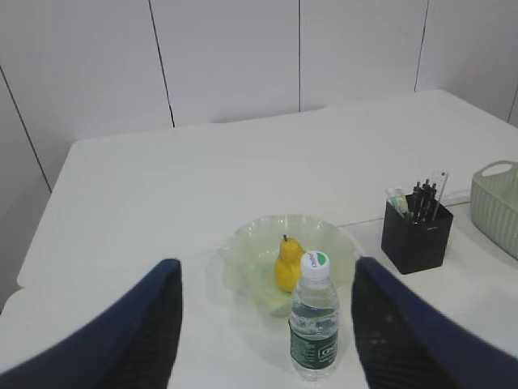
Tell me the sideways distance I'd have to cover to line up with the bottle at <314, 320>. Use cm. Just the number. Positive means right.
5.8
I want to know how far the bottle at <314, 320> is from the camera. Use cm. Just the number.
45.4
